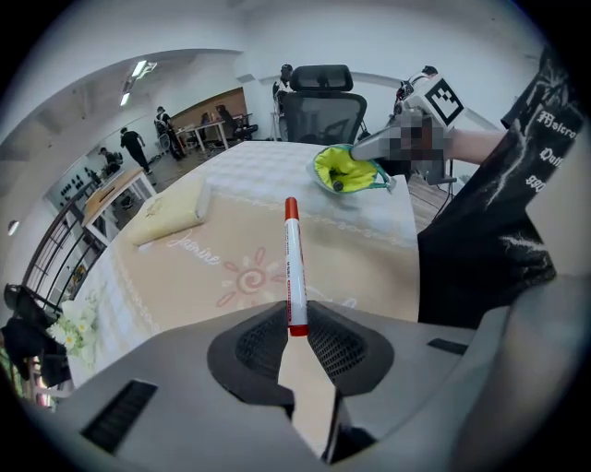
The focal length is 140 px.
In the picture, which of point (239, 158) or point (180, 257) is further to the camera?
point (239, 158)

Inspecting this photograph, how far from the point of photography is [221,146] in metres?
3.51

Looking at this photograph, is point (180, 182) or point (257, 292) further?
point (180, 182)

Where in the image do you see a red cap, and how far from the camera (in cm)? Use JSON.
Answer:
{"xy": [292, 209], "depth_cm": 15.6}

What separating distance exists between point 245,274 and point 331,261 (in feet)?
0.47

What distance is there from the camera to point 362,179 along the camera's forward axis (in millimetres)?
210

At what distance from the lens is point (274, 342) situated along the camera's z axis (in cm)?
8.4

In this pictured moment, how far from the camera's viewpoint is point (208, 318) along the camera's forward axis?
0.16 meters

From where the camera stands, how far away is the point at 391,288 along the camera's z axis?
0.629 feet

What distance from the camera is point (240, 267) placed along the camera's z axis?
0.716ft

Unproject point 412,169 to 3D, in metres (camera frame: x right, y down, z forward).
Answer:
(0.200, -0.114, 0.185)

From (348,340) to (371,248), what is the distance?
21.6 centimetres

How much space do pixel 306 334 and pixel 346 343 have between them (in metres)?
0.05

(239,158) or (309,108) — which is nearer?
(239,158)

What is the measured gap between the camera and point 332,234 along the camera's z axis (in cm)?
26.5

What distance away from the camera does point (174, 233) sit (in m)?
0.27

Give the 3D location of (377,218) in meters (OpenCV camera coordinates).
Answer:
(0.186, -0.039, 0.292)

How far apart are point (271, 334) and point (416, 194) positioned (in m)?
2.55
